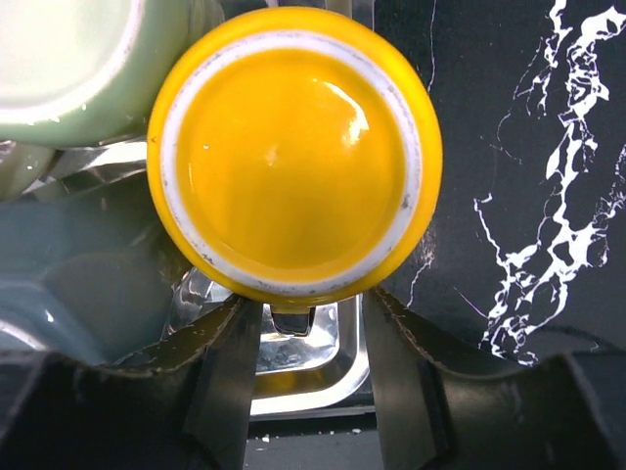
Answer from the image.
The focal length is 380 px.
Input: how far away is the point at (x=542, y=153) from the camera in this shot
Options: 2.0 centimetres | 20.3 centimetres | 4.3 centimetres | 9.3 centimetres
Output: 20.3 centimetres
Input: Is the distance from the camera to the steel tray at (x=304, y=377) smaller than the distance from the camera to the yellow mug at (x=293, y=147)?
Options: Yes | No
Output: No
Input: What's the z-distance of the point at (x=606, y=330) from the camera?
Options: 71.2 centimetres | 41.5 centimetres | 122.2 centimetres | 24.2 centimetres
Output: 24.2 centimetres
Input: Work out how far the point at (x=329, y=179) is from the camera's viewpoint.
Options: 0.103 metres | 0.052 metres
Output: 0.103 metres
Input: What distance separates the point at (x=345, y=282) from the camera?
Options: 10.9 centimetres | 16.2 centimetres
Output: 10.9 centimetres
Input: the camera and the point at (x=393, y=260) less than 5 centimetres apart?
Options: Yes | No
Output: No
